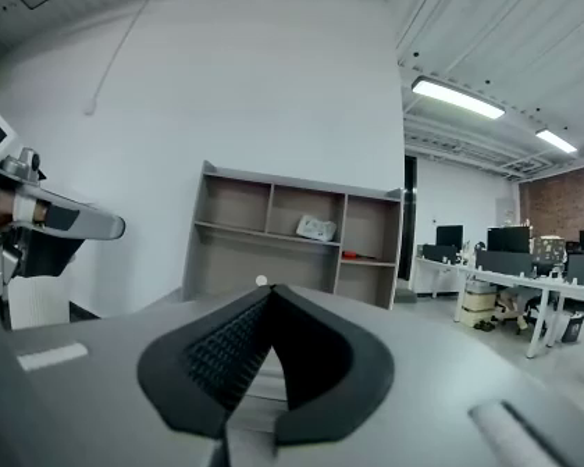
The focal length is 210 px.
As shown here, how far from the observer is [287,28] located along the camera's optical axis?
903 mm

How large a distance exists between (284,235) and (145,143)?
886 millimetres

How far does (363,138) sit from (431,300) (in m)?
4.140

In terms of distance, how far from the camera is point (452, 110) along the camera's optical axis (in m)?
2.177

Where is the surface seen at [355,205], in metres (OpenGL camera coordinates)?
(0.301, 0.129, -0.976)

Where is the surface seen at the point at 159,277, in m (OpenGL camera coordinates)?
(-0.651, -0.243, -0.954)

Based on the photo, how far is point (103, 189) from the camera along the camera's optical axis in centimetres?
90.2

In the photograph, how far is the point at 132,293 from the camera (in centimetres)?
95.0

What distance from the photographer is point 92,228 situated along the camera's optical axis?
15.0 cm

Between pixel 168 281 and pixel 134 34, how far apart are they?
67.75 inches

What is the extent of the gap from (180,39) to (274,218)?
130.6 centimetres

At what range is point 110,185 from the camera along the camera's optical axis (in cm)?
90.4

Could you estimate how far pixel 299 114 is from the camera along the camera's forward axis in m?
0.941

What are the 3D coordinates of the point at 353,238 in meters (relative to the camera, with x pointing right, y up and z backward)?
(0.290, -0.028, -0.988)

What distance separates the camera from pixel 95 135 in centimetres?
87.3

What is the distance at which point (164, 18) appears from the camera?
0.837 meters

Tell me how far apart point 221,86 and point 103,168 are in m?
0.832

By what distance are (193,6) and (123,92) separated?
32.91 inches
